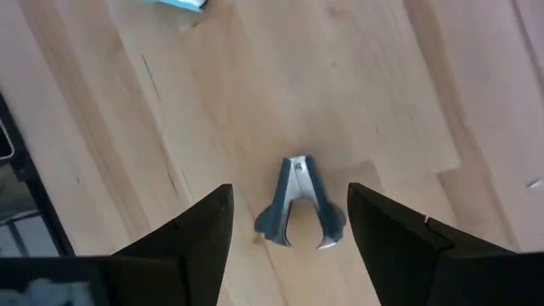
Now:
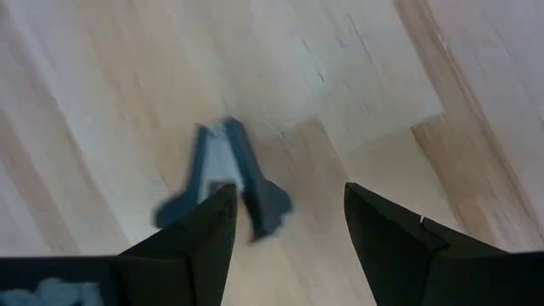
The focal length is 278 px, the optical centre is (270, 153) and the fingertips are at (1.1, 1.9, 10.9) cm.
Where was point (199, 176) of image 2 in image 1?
[283, 196]
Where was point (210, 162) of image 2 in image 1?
[291, 186]
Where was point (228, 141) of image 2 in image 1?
[304, 170]
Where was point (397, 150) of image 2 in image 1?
[425, 188]
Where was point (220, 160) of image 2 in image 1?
[301, 186]
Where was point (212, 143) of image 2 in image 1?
[291, 171]
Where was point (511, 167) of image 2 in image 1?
[504, 209]
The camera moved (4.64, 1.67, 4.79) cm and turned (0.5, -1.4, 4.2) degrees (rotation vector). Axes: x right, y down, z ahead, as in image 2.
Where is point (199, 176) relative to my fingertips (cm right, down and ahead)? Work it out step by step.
In image 1: (283, 196)
Lens distortion: small
Without the rotation = (283, 196) rotated by (-0.5, 1.4, -4.2) degrees = (293, 197)
Disparity in x = 293 - 199 = 94 px
Pixels from centre = 293 - 270 = 23 px
Depth = (focal length * move right - pixels from centre * move ahead) / disparity = (278 * 4.64 - 23 * 4.79) / 94 = (1289.92 - 110.17) / 94 = 1179.75 / 94 = 12.6 cm
Right of the camera = (x - centre x) * depth / focal length = (199 - 270) * 12.6 / 278 = -3.2 cm
Down from the camera = (y - centre y) * depth / focal length = (176 - 153) * 12.6 / 278 = 1.0 cm
From the fingertips = (right, down, depth) - fingertips = (-3.2, 1.0, 12.6) - (1.1, 1.9, 10.9) = (-4.3, -0.9, 1.7) cm
Is that point where the fingertips would close? no
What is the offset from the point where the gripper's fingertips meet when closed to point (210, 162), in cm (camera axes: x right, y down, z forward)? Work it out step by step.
In image 1: (291, 186)
Lens distortion: small
Without the rotation = (291, 186) rotated by (-0.5, 1.4, -4.2) degrees = (300, 187)
Disparity in x = 300 - 210 = 90 px
Pixels from centre = 300 - 270 = 30 px
Depth = (focal length * move right - pixels from centre * move ahead) / disparity = (278 * 4.64 - 30 * 4.79) / 90 = (1289.92 - 143.7) / 90 = 1146.22 / 90 = 12.7 cm
Right of the camera = (x - centre x) * depth / focal length = (210 - 270) * 12.7 / 278 = -2.7 cm
Down from the camera = (y - centre y) * depth / focal length = (162 - 153) * 12.7 / 278 = 0.4 cm
From the fingertips = (right, down, depth) - fingertips = (-2.7, 0.4, 12.7) - (1.1, 1.9, 10.9) = (-3.8, -1.5, 1.8) cm
Is that point where the fingertips would close? no
